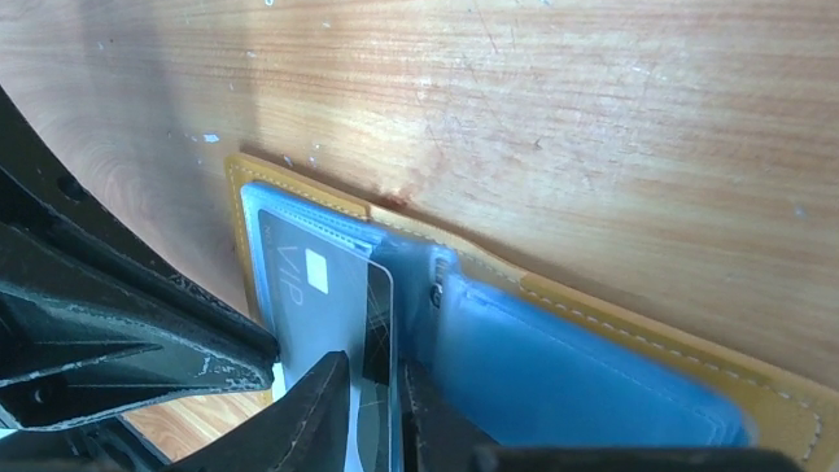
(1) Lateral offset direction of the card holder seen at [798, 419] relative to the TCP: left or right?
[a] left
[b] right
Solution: [b] right
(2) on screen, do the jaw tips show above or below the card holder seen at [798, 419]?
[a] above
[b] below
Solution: [a] above
